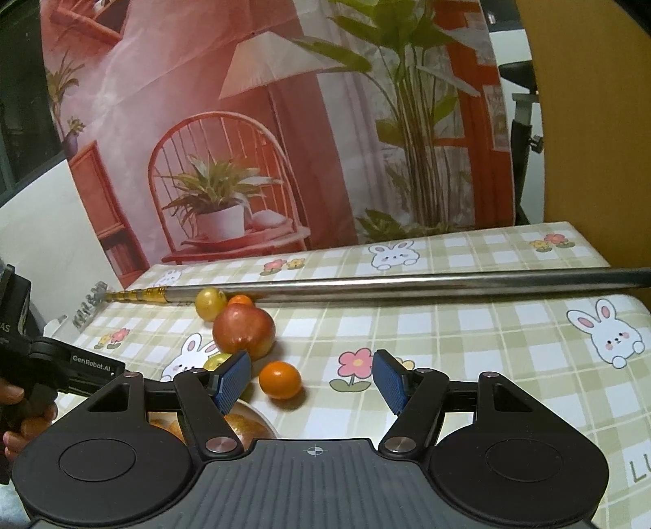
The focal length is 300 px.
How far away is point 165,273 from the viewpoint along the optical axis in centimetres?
65.4

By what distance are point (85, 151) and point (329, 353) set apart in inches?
37.28

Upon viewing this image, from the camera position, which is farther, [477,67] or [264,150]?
[264,150]

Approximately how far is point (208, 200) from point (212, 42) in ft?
1.33

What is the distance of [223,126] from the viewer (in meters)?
0.61

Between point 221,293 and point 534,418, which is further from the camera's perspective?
point 221,293

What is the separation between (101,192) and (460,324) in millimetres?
994

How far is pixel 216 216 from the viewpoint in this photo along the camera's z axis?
751mm

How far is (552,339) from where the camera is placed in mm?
220

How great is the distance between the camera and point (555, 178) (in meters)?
0.38

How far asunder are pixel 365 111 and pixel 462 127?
0.677 ft

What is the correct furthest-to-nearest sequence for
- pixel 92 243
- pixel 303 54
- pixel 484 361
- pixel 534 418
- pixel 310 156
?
pixel 92 243
pixel 310 156
pixel 303 54
pixel 484 361
pixel 534 418

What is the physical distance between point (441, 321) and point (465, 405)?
0.760 feet

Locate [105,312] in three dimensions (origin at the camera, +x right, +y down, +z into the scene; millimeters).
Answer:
(-450, 62, 553)

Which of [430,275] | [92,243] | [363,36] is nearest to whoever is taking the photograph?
[430,275]

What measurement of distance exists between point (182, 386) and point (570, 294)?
0.38m

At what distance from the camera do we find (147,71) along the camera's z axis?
546mm

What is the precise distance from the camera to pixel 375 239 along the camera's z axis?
0.71 meters

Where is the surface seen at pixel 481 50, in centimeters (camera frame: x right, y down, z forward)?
(34.9, -47.9, 41.0)

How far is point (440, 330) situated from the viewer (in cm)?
28.5

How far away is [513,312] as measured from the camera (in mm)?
269

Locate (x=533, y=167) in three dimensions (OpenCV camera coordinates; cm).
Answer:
(67.6, -35.5, 69.3)
